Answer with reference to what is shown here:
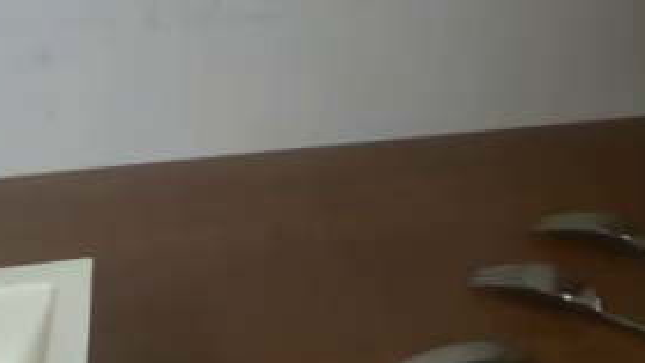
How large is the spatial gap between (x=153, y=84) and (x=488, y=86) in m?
0.278

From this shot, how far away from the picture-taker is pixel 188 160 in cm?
62.5

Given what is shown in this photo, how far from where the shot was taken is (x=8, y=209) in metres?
0.544

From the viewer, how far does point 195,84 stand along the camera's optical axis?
0.603 meters

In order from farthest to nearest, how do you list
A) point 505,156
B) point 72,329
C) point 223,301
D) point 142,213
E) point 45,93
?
1. point 505,156
2. point 45,93
3. point 142,213
4. point 223,301
5. point 72,329

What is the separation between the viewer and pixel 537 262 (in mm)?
488

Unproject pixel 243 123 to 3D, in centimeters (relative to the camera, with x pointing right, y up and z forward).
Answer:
(-6.6, 4.8, 62.6)

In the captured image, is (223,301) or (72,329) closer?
(72,329)

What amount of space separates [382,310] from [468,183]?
17.9 centimetres

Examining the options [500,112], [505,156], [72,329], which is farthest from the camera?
[500,112]

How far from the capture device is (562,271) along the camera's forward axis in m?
0.466

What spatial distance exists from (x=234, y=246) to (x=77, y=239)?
0.364 ft

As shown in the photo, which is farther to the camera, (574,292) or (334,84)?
(334,84)

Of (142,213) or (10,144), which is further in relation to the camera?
(10,144)

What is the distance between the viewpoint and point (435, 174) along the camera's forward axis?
0.602m

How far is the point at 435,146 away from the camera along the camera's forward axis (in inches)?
25.54

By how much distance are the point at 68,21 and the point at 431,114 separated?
1.009ft

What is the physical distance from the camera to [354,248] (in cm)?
49.9

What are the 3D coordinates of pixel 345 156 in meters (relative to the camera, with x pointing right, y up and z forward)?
(0.016, 0.020, 0.631)

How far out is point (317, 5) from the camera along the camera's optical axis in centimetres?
60.3

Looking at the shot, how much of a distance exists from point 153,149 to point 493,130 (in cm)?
29.0

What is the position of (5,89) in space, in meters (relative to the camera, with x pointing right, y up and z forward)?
(-0.251, 0.075, 0.568)

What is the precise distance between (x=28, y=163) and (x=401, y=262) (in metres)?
0.318
